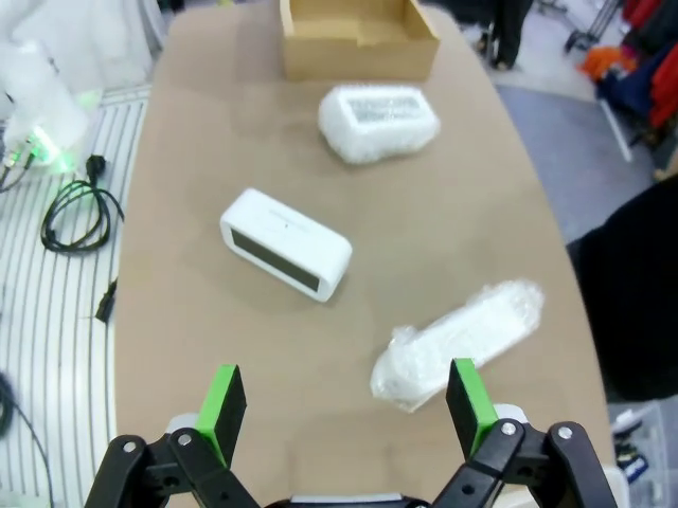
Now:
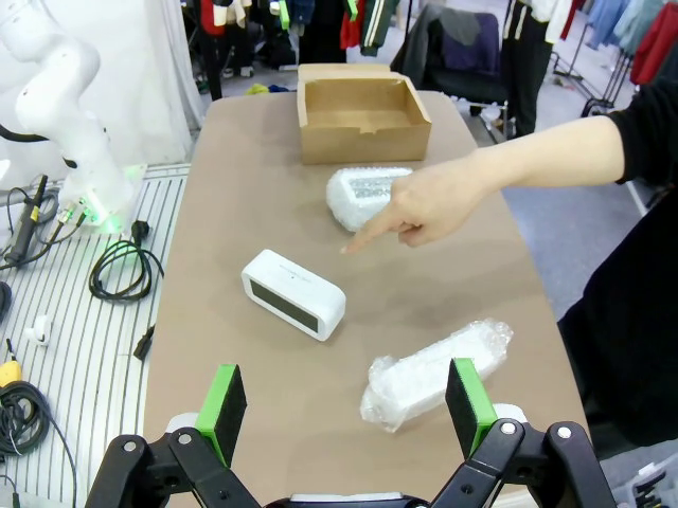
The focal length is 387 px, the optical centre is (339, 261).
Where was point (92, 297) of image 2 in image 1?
[45, 251]
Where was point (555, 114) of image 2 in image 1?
[538, 42]
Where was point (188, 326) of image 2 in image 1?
[156, 287]
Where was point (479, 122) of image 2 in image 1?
hidden
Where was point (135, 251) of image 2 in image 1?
[90, 192]
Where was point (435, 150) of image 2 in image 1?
[439, 69]
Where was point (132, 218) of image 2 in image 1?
[87, 153]
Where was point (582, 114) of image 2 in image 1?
[566, 46]
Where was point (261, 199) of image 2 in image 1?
[237, 123]
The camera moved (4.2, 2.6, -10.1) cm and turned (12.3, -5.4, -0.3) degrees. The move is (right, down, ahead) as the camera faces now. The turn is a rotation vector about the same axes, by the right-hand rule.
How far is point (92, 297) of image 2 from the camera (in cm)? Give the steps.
Match in image 1: (45, 251)
Lens distortion: too large to triangulate
Depth by eye ~ 68.3 cm
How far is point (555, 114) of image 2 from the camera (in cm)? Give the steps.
Match in image 1: (538, 42)
Lens distortion: too large to triangulate
Depth by eye ~ 270.6 cm
